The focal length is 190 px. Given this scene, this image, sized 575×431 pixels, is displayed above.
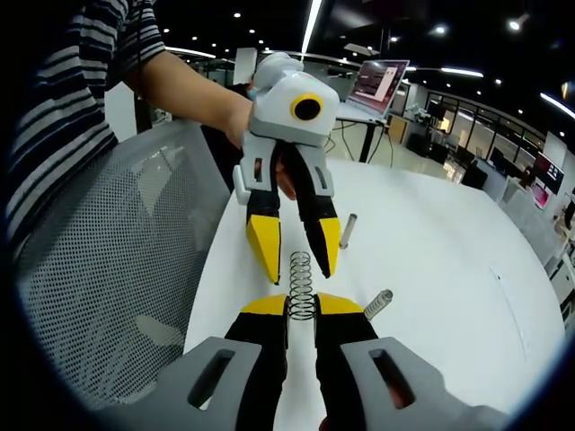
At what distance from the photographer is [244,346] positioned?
0.178 ft

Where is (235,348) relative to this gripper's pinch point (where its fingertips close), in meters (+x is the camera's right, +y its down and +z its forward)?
(-0.025, -0.014, -0.073)

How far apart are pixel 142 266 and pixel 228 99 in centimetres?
23.1

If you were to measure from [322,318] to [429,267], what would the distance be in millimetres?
287

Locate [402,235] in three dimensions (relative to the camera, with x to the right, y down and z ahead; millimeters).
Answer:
(204, 43, 318)

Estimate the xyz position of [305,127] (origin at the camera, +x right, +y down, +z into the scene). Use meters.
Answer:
(0.009, -0.078, 0.160)

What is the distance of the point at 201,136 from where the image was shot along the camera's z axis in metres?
0.296

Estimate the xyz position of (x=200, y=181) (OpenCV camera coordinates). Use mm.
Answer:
(-158, -53, 290)

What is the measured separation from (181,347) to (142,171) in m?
0.228

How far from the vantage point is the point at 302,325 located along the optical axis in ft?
0.594

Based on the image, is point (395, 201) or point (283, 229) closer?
point (283, 229)

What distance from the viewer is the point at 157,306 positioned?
0.519ft

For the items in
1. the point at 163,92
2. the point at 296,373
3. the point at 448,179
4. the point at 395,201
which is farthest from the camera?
the point at 448,179

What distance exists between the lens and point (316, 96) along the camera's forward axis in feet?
0.440

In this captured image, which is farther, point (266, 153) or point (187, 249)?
point (187, 249)

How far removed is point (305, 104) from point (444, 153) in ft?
18.827

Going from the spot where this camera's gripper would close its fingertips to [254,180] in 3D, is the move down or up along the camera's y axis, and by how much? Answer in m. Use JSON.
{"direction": "up", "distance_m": 0.088}

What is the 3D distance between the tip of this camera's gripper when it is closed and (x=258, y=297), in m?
0.097

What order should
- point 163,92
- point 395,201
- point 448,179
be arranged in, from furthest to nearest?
1. point 448,179
2. point 395,201
3. point 163,92

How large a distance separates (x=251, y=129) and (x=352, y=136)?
397.2cm

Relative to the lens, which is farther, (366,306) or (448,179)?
(448,179)

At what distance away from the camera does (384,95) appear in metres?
0.498

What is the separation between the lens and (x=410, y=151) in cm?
422.5

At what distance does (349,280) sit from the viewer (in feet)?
0.770

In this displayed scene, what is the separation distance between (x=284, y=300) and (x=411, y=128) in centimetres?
544.1

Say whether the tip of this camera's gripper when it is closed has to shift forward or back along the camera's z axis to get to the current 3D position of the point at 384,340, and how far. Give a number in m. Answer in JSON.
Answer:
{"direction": "back", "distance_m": 0.072}

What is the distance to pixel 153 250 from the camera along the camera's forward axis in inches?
7.10
